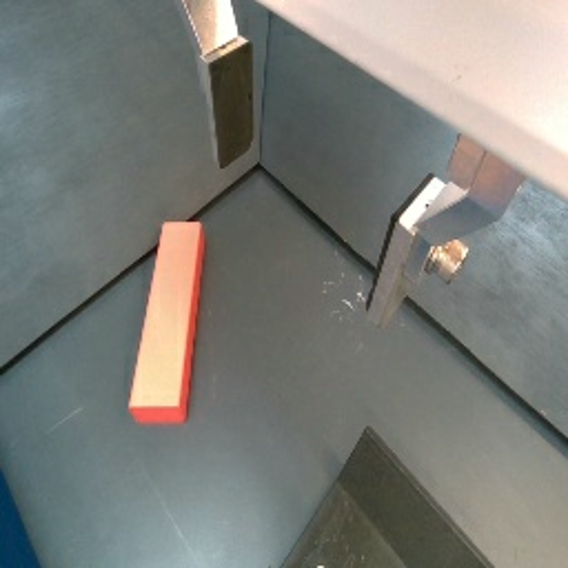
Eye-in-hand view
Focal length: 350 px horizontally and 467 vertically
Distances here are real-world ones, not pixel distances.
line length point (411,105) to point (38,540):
0.415 meters
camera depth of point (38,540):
0.245 meters
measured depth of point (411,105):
0.339 meters
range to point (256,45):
0.417 meters
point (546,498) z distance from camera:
0.262 meters
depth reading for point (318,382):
0.305 meters
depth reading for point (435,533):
0.224 meters
